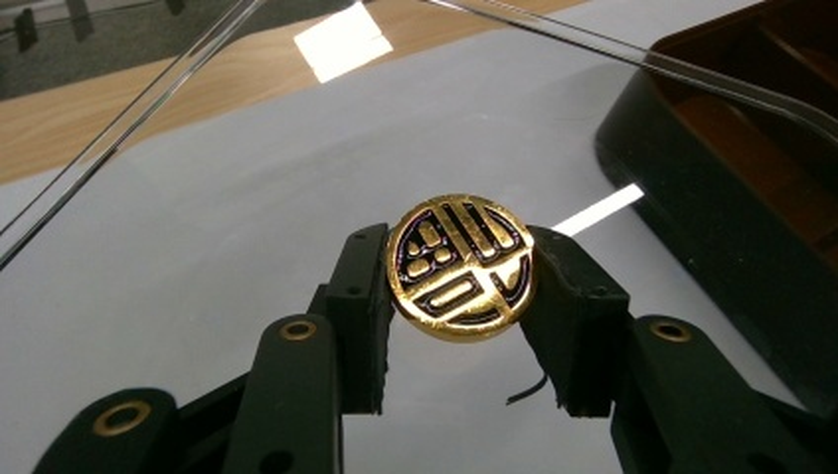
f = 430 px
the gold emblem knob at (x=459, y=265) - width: 0.031 m.
